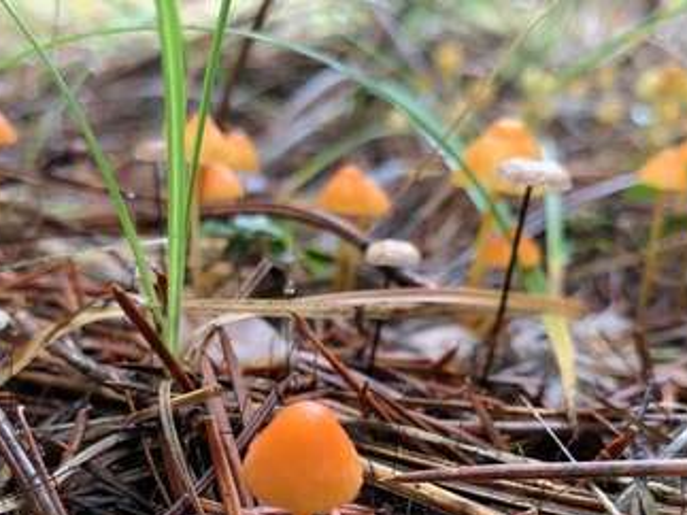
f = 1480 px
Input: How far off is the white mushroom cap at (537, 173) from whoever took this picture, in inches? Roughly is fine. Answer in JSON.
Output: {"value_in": 9}
